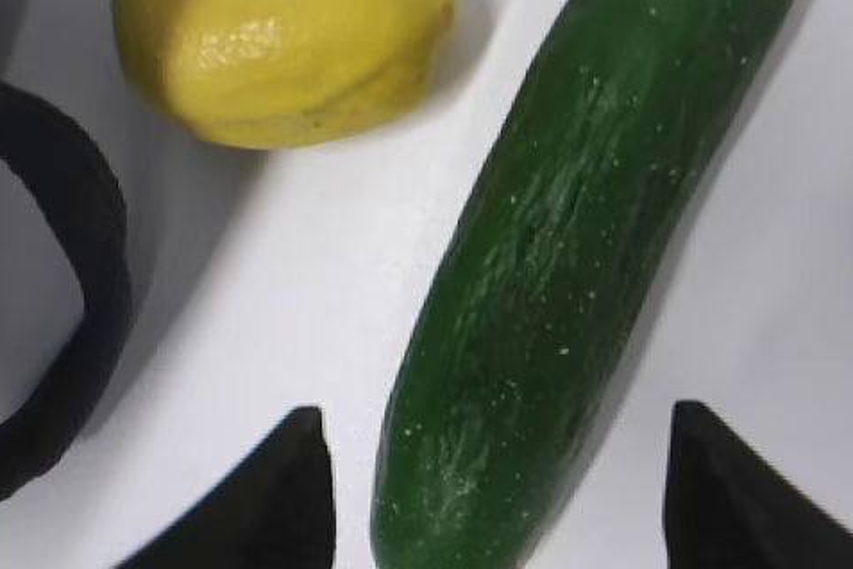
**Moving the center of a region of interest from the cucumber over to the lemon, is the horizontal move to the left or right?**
left

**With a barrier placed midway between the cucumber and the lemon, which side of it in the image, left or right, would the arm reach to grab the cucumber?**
right

